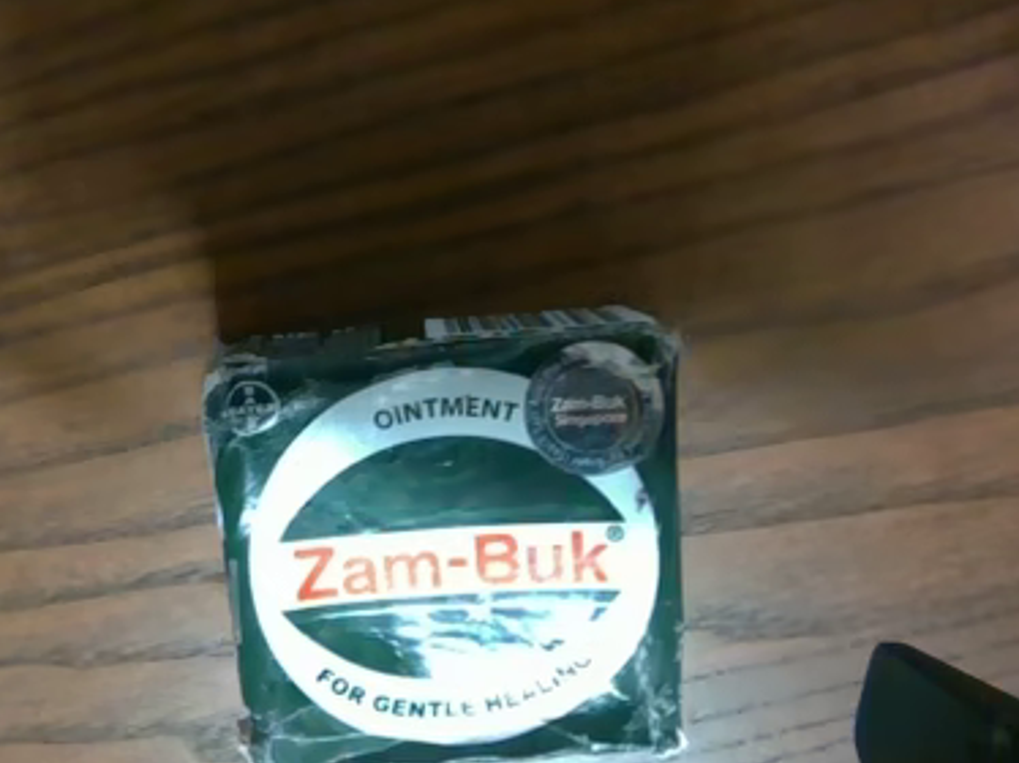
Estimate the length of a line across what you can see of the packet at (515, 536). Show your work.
True size ≈ 6.1 cm
Opposite edges: (227, 555), (675, 526)
Apparent size = √((675 − 227)² + (555 − 526)²) = 449 px
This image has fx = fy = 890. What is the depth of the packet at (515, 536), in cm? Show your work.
Distance from the camera = focal length × true size / apparent size = 890 × 6.1 / 449 = 12.1 cm
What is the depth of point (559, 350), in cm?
11.4
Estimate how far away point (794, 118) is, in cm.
12.8
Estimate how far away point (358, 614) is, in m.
0.122
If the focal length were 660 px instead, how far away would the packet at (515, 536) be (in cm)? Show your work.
Distance from the camera = focal length × true size / apparent size = 660 × 6.1 / 449 = 9.0 cm
